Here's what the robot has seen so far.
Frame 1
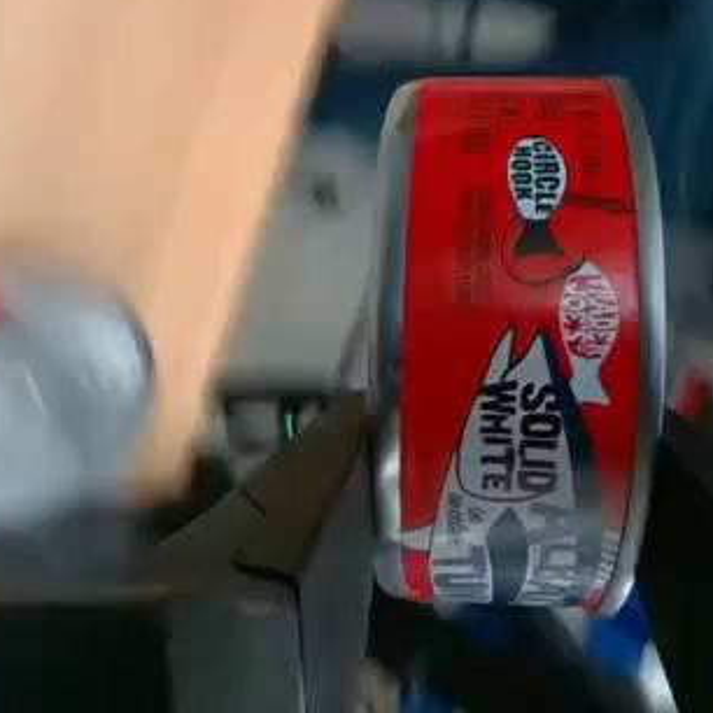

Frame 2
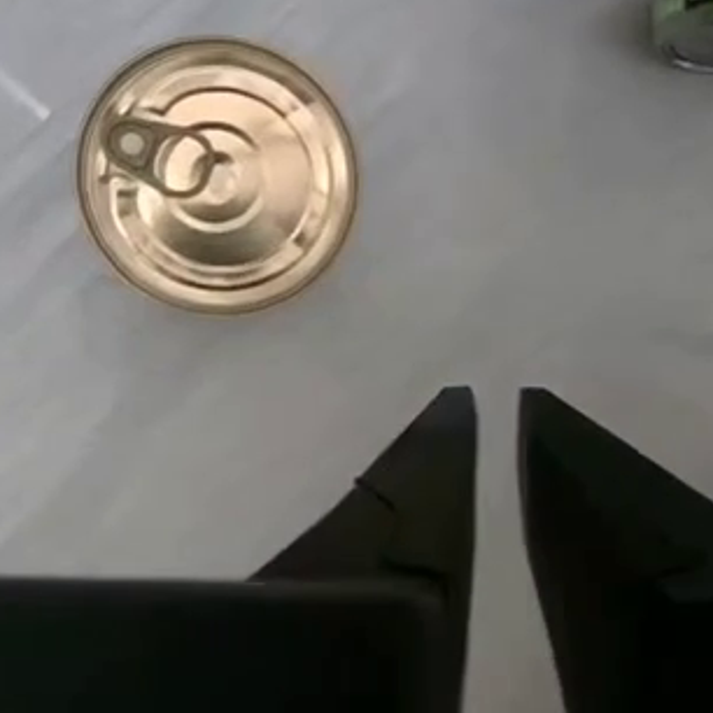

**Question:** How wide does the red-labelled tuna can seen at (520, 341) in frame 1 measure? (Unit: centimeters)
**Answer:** 3.3 cm

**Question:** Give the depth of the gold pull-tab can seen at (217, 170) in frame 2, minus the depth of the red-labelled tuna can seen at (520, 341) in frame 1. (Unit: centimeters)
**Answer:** 14.9 cm

